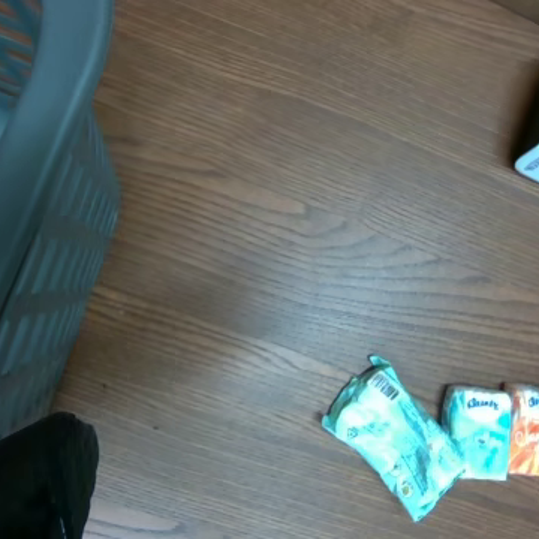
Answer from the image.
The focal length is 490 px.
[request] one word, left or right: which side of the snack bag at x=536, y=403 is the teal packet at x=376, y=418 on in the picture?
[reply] left
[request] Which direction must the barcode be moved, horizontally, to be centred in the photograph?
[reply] left
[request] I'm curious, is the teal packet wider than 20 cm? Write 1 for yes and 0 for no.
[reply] 0
